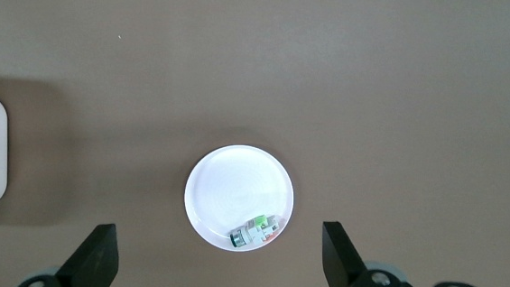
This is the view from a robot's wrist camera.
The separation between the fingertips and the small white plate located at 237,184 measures 44.6 centimeters.
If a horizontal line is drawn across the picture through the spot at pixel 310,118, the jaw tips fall below it.
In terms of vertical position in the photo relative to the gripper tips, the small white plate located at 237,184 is further up.
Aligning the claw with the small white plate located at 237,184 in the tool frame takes 0.6 centimeters to the right and 13.2 centimeters down.
